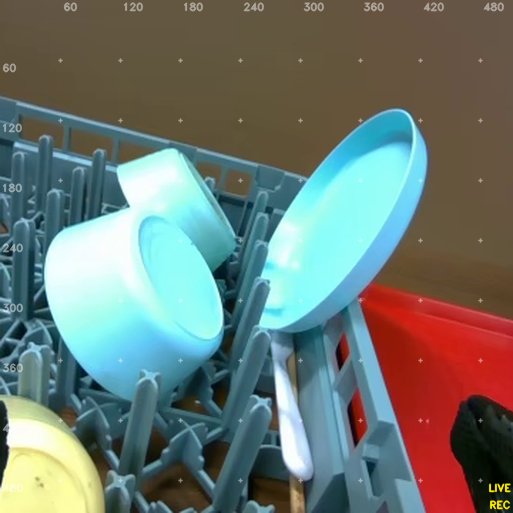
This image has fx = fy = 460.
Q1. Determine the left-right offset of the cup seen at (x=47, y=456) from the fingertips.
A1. Left: 5.4 cm

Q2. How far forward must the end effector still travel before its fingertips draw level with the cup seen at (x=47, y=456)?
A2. Roughly 2.5 cm

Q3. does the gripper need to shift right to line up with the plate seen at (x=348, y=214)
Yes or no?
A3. Yes

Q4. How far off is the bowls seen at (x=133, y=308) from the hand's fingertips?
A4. Roughly 14.3 cm

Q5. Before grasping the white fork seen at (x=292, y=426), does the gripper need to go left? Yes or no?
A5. No

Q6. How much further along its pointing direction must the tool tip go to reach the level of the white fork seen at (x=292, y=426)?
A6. Roughly 13.0 cm

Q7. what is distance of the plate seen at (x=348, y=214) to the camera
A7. Roughly 37.1 cm

